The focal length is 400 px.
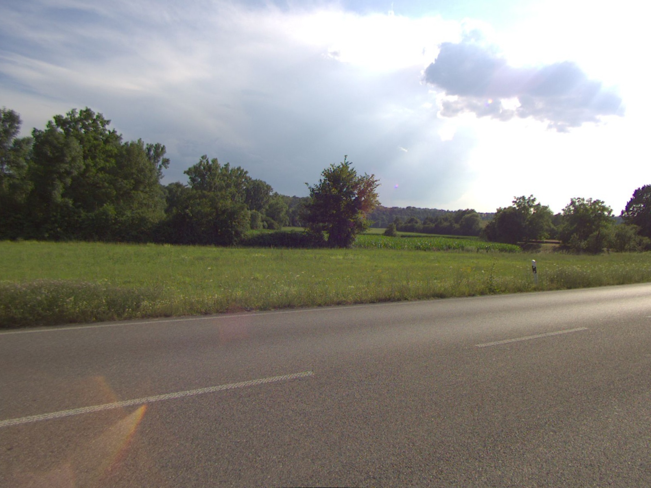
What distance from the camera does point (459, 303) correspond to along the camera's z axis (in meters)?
10.1

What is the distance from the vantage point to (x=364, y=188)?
41880mm

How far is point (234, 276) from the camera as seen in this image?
12880mm

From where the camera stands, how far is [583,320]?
26.7 ft

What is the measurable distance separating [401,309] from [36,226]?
3675cm

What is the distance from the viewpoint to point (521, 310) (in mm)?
9103

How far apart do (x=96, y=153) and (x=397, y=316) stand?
5124 cm

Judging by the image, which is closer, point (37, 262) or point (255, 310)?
point (255, 310)

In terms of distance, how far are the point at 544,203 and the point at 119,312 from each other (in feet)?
272

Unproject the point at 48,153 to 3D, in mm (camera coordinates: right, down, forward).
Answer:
(-23928, -7506, 34573)

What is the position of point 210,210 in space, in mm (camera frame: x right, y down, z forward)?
(-11350, -3219, 39333)

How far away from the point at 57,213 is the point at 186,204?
1046 centimetres

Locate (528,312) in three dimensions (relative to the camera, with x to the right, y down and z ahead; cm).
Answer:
(446, 144, 880)

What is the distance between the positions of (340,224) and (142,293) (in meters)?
34.7

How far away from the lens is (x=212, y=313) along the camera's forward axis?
7.88 m

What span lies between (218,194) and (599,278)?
102 ft

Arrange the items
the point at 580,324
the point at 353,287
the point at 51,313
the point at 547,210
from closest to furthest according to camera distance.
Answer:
1. the point at 51,313
2. the point at 580,324
3. the point at 353,287
4. the point at 547,210

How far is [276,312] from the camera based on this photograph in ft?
26.7

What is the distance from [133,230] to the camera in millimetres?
35940

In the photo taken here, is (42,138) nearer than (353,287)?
No

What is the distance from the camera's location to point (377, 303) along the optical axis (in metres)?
9.33

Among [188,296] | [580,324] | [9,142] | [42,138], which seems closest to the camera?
[580,324]

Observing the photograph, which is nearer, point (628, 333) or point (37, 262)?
point (628, 333)
